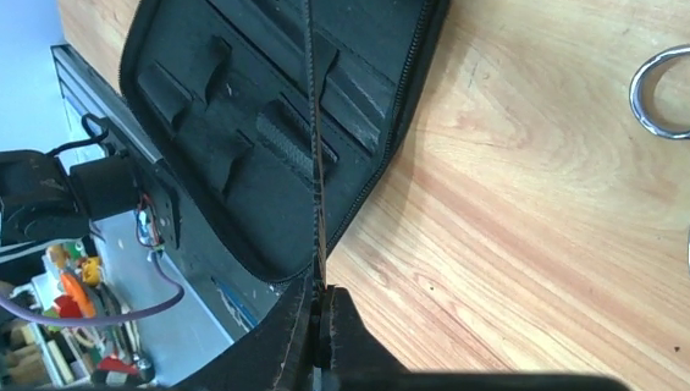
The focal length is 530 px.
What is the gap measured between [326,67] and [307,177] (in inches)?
2.48

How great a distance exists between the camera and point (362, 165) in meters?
0.246

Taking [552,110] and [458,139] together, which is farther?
[458,139]

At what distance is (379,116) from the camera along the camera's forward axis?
23.4 cm

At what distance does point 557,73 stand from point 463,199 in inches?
2.58

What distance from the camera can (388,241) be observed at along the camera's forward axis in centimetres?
26.6

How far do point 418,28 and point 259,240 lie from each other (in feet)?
0.633

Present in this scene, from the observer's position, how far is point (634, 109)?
0.498 feet

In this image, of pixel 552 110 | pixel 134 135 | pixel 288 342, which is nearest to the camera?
pixel 288 342

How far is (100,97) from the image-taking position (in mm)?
625

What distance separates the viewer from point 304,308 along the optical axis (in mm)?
119

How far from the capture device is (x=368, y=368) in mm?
84

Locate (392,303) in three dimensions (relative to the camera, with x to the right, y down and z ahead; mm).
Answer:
(26, 58, 279)

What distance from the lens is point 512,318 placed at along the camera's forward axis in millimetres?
215

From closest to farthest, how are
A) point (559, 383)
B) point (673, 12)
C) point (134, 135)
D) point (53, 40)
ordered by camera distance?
point (559, 383)
point (673, 12)
point (134, 135)
point (53, 40)

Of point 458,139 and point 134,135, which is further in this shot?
point 134,135

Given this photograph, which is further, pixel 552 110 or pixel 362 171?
pixel 362 171

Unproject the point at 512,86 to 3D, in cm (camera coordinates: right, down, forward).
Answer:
(5.9, -3.8, 18.6)

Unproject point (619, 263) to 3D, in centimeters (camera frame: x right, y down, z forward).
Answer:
(9.1, 2.2, 17.2)

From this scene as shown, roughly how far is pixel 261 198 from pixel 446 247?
14.0 centimetres

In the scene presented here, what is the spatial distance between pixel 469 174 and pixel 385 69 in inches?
2.22

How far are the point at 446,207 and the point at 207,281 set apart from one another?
13.37 inches

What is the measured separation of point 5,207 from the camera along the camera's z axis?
45.7 centimetres
